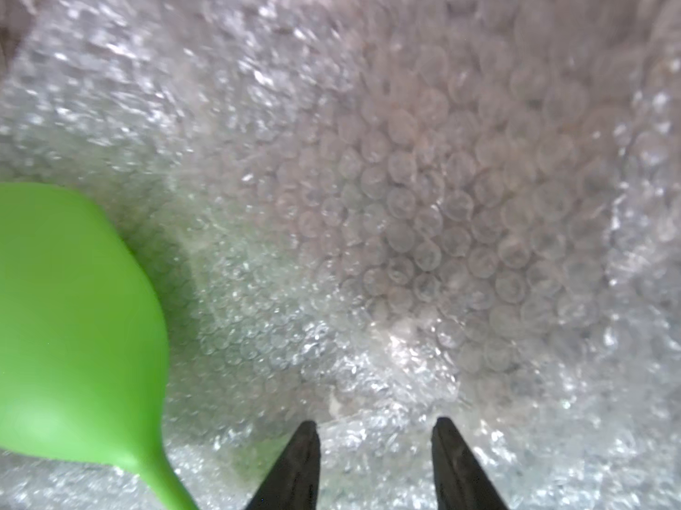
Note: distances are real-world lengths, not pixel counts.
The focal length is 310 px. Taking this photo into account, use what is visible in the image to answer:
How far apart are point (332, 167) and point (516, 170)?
0.223 ft

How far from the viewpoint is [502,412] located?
111 mm

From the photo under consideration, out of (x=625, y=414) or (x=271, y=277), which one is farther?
(x=271, y=277)

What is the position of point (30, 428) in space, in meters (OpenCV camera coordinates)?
(-0.107, 0.057, 0.121)

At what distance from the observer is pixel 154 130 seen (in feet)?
0.544

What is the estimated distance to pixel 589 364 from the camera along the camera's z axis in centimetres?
9.5

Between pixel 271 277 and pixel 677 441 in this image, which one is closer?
pixel 677 441

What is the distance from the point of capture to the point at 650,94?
79 mm

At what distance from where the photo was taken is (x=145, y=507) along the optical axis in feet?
0.748

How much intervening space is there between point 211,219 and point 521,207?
135 mm

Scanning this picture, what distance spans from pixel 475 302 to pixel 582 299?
3.4 centimetres

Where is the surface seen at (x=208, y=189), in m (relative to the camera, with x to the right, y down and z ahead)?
(-0.061, -0.029, 0.156)

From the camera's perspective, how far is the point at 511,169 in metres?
0.098

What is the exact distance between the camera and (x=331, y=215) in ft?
0.428

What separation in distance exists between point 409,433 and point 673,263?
108 millimetres

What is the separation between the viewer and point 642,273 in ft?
0.279

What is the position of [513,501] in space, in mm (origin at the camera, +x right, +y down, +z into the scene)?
(67, 89, 112)

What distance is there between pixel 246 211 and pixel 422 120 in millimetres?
86

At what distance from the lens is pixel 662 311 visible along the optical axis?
0.276ft

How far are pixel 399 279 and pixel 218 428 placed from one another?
0.134 m

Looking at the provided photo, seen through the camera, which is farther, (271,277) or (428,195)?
(271,277)
